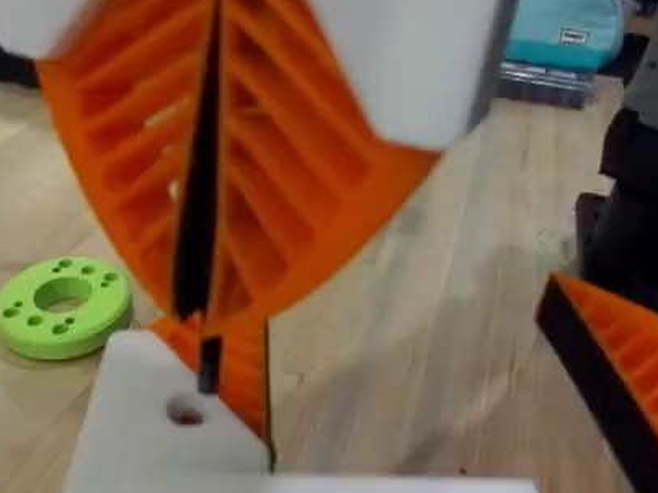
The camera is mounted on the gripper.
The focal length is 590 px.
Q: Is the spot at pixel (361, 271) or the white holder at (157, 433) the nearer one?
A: The white holder at (157, 433)
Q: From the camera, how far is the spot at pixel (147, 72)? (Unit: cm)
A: Approx. 12.5 centimetres
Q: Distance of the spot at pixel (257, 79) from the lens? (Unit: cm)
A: Approx. 11.4 centimetres
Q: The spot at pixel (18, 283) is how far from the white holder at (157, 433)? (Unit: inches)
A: Approx. 13.4 inches
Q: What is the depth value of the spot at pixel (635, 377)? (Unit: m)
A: Approx. 0.165 metres
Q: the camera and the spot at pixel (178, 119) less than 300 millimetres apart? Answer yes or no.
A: Yes
